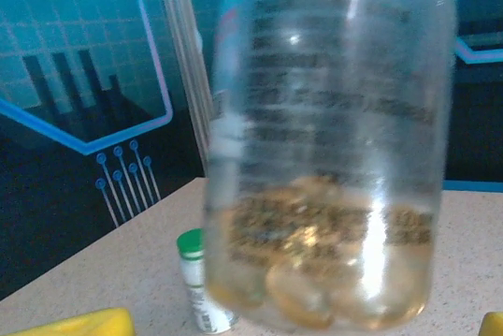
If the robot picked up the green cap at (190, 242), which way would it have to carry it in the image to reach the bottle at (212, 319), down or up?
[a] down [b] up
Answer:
[a] down
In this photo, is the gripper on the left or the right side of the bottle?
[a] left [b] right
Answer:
[b] right
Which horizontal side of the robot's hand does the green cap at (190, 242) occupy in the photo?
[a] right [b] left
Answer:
[b] left
